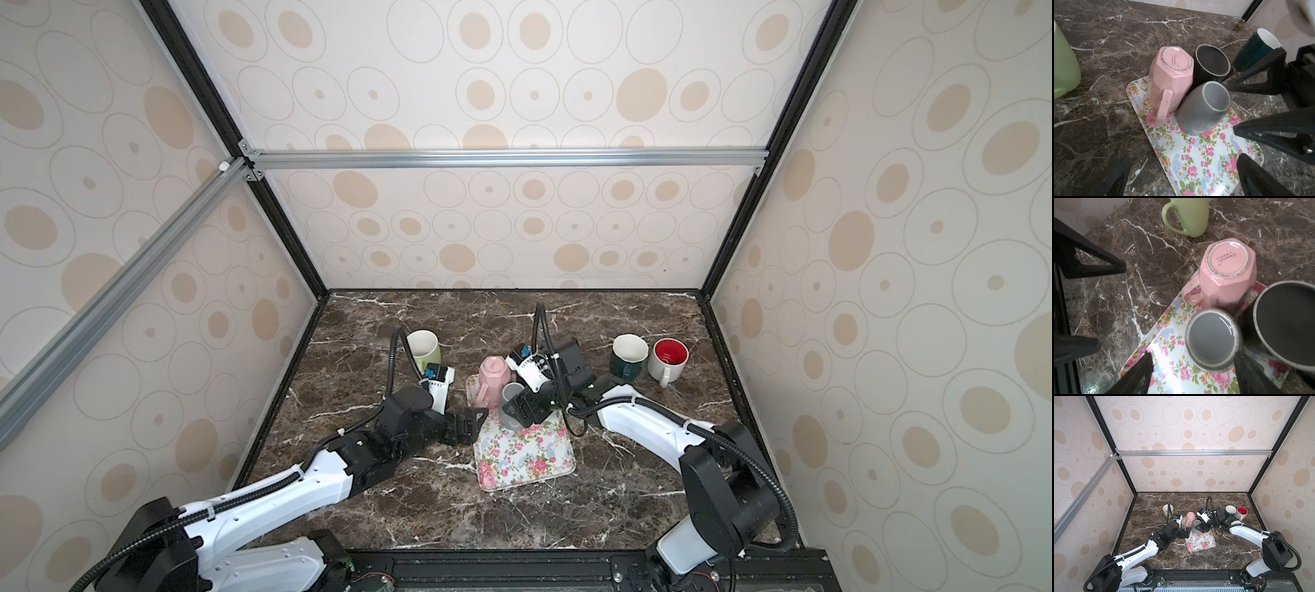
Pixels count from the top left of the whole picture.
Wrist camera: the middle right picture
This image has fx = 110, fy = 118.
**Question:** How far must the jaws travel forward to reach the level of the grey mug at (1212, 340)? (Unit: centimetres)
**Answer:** 1.8 centimetres.

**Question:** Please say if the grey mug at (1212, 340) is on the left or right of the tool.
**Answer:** Right.

